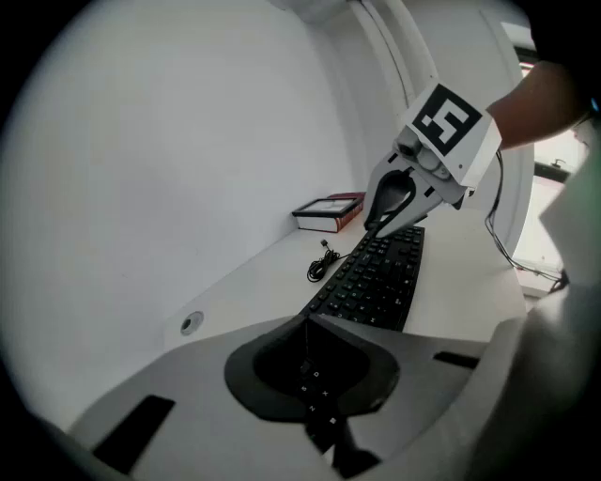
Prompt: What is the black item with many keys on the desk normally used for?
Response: Typing into a computer

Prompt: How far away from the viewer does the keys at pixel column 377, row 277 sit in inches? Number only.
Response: 7.9

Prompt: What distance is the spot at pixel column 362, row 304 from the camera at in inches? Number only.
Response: 6.6

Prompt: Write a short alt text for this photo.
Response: A fisheye view of a white desk with a black keyboard and its cable, a dark red book-like object near the wall, and a gripper with a black-and-white square marker.

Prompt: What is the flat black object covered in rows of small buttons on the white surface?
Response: It is a computer keyboard.

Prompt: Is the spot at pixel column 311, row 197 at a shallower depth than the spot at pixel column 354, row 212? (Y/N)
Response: N

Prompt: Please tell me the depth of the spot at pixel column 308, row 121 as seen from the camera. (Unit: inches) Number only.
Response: 19.2

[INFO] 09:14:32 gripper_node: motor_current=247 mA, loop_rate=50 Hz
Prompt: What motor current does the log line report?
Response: 247 mA

